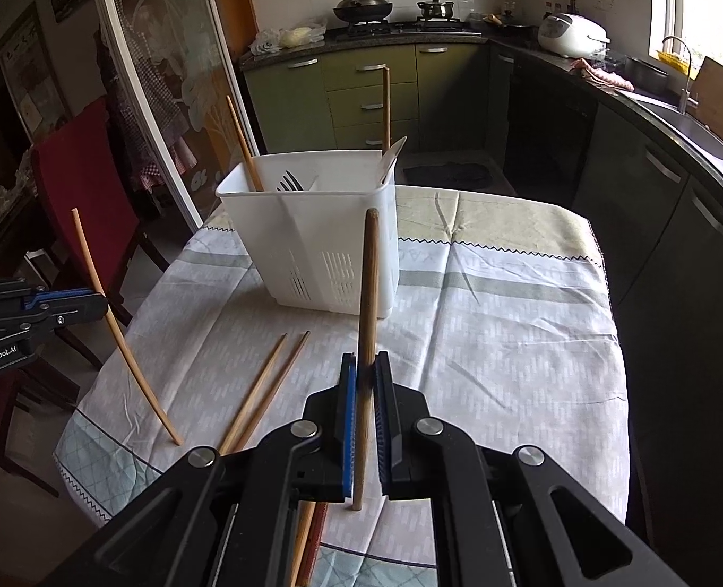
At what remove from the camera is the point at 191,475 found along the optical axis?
0.060 meters

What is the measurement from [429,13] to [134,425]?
2.053 meters

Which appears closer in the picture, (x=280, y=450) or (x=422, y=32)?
(x=280, y=450)

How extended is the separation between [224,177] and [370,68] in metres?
0.891

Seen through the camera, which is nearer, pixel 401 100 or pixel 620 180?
pixel 620 180

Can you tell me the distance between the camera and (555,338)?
0.289m

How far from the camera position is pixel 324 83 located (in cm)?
139.7

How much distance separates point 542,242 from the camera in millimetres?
374

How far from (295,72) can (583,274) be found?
5.208 ft

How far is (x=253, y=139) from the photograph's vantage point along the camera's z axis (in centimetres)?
153.2

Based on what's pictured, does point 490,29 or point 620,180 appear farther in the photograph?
point 490,29

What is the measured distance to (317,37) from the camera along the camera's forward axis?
4.508 ft

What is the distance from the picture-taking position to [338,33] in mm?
1456

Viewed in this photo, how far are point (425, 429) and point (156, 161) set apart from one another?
3.285ft

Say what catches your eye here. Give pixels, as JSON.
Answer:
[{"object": "darker chopstick", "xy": [368, 281]}, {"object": "red chair", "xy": [75, 190]}]

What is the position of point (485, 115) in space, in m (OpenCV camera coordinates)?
(0.699, -0.989, 1.542)

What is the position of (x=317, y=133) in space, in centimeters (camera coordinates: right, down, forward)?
(-24.3, -87.9, 163.9)

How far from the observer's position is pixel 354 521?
21.5cm
